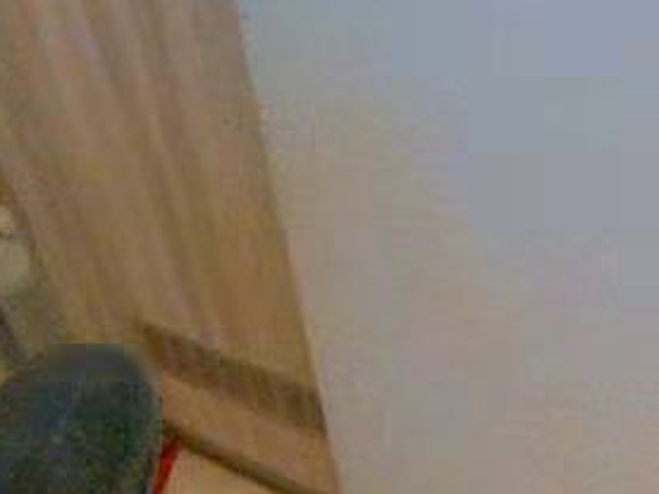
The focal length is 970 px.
point (428, 215) distance to camera (centimetres)	37.3
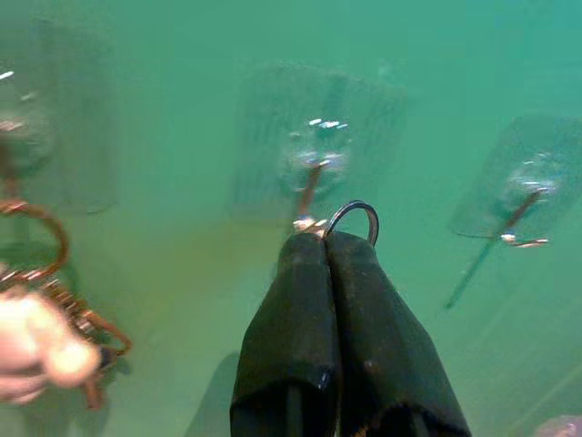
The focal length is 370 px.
point (34, 285) distance to camera (centimetres)	12.8
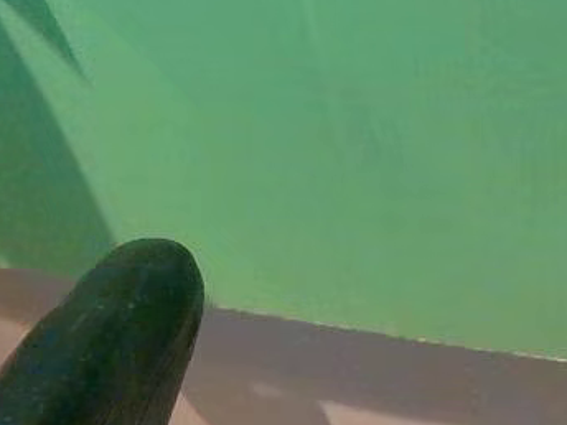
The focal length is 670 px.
point (503, 200) distance to camera (centimetres)	22.0
